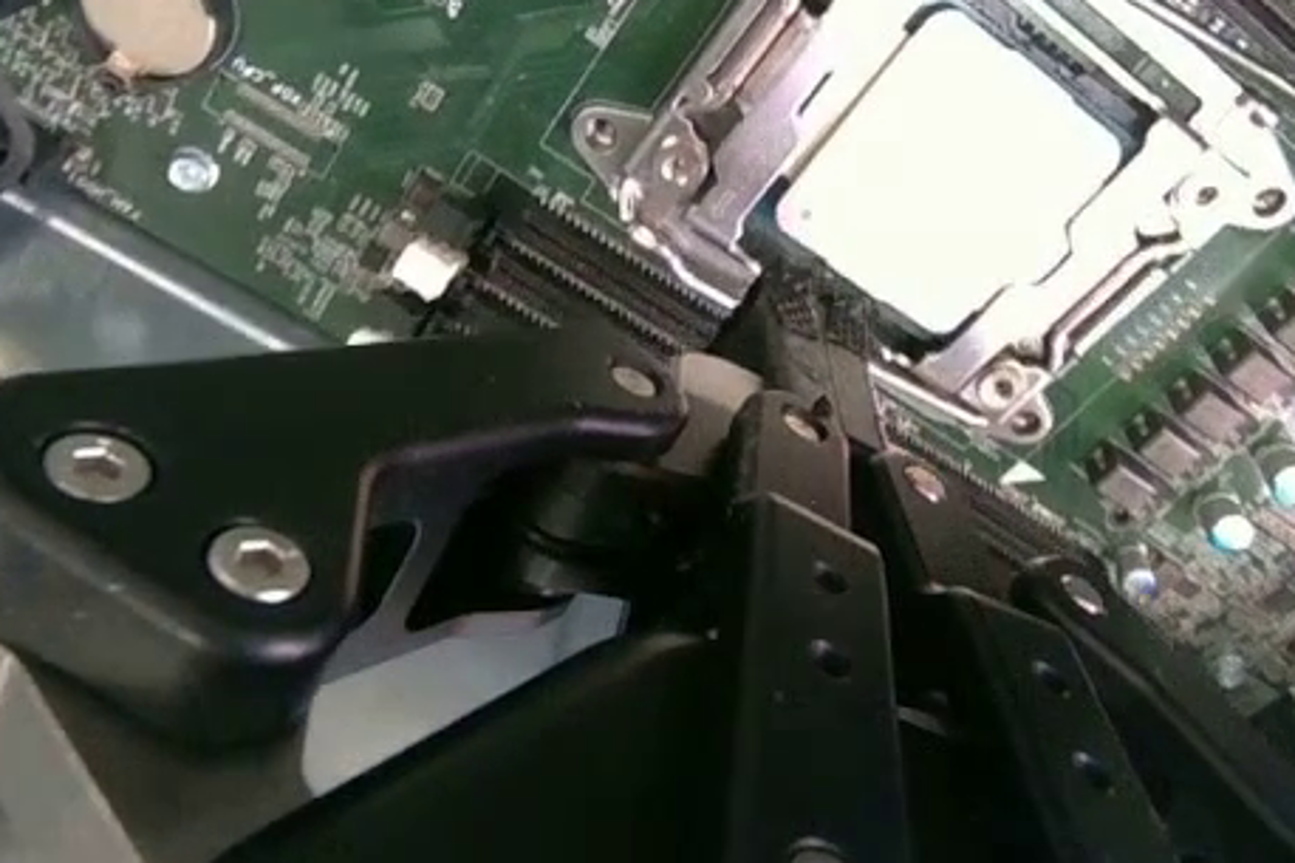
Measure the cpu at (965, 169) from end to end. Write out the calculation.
Physical span ≈ 4.3 cm
Endpoints: (867, 291), (1044, 74)
Span in the image = √((1044 - 867)² + (291 - 74)²) = 280 px
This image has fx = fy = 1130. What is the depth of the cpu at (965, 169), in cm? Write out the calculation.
Distance from the camera = focal length · physical span / span in the image = 1130 · 4.3 / 280 = 17.4 cm
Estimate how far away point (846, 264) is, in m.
0.183
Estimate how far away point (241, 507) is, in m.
0.074
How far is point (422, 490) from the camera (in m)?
0.090
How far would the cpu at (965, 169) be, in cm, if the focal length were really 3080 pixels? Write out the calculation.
Distance from the camera = focal length · physical span / span in the image = 3080 · 4.3 / 280 = 47.3 cm
